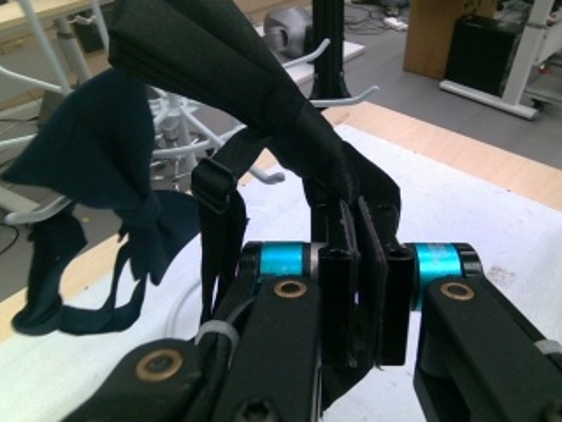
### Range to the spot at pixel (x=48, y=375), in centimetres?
About 32.0 centimetres.

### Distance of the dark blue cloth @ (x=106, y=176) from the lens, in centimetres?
About 13.8 centimetres.

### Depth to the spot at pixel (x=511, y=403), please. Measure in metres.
About 0.045 metres.

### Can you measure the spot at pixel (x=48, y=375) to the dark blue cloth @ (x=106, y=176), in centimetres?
About 26.4 centimetres.

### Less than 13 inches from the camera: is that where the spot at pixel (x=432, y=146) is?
Nope.

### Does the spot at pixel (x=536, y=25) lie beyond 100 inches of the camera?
Nope.

